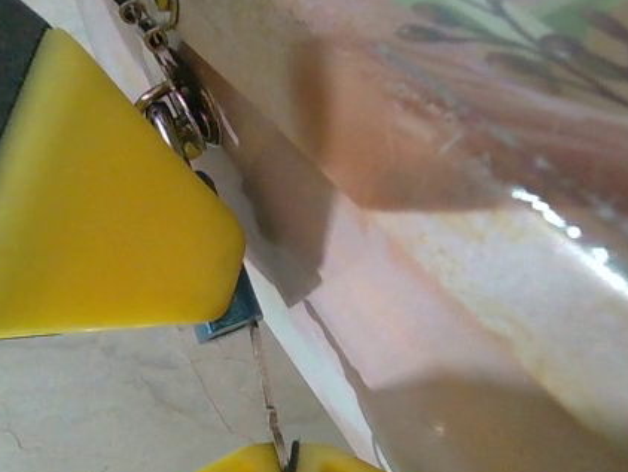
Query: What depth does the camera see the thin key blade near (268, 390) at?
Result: 188 mm
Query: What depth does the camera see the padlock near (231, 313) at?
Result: 90 mm
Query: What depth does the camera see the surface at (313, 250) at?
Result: 87 mm
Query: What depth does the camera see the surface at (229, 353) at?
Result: 203 mm
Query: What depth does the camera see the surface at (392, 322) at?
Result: 71 mm
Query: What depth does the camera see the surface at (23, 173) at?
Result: 60 mm
